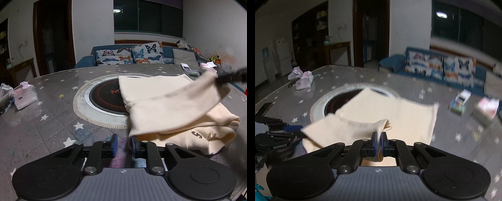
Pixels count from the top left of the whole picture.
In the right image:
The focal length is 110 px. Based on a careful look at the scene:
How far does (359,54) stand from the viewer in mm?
2569

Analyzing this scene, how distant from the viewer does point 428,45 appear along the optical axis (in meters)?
1.725

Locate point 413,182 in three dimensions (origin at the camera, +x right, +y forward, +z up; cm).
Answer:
(1.7, 4.4, -3.6)

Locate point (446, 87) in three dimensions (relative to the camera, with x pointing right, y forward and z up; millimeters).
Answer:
(356, 523, 106)

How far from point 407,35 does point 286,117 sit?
7.157 ft

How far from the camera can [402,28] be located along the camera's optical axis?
1.732 metres

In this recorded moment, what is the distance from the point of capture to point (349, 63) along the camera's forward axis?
2630 millimetres

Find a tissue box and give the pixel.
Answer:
(486, 108)

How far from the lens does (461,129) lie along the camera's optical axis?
278 mm

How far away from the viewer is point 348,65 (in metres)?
2.683

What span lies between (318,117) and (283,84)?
3266mm

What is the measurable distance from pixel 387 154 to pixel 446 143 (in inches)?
8.99

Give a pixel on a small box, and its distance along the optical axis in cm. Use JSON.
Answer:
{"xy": [460, 102], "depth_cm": 38.0}

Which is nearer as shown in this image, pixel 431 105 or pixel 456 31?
pixel 431 105

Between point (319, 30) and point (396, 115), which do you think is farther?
point (319, 30)

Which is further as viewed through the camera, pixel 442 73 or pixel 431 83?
pixel 442 73

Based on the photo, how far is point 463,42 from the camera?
1782 mm

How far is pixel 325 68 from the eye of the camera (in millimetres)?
768

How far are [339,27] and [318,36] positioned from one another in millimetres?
1008
